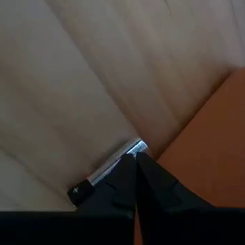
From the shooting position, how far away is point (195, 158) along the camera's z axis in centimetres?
13.6

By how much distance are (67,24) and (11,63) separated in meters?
0.031

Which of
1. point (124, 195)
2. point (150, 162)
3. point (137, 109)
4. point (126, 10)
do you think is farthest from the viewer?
point (137, 109)

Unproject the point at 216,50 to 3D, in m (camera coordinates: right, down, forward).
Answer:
(0.063, -0.048, 0.157)

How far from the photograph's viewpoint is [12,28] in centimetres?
9.1

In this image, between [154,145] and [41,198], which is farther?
[154,145]

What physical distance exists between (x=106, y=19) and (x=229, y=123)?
93 mm

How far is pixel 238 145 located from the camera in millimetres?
127

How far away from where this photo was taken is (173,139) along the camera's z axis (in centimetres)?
15.8

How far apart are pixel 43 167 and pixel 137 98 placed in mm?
64

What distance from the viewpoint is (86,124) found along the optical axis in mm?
120

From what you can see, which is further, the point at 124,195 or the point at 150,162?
the point at 150,162

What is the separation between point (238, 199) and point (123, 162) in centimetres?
5.8

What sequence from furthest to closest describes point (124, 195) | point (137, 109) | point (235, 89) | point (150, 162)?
point (235, 89)
point (137, 109)
point (150, 162)
point (124, 195)

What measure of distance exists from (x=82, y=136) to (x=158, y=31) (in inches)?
2.83

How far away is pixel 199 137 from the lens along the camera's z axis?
0.474ft

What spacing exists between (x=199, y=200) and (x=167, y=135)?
0.294 ft

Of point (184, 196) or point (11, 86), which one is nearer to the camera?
point (184, 196)

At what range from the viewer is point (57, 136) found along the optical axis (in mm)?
114

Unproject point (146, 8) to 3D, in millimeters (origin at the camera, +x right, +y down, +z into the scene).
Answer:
(12, -60, 121)

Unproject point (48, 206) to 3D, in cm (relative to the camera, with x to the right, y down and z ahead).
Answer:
(-4.0, 4.6, 12.1)

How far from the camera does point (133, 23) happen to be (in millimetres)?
119

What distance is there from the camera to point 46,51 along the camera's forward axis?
100 mm
